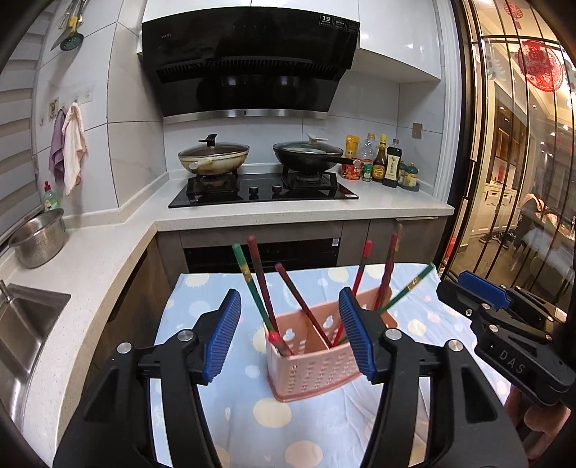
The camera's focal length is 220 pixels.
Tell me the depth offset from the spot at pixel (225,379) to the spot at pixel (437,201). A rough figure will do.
About 68 cm
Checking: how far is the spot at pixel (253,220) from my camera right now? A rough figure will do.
About 72 cm
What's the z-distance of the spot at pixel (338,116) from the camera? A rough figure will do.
About 116 cm
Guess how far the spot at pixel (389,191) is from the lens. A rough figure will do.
About 103 cm
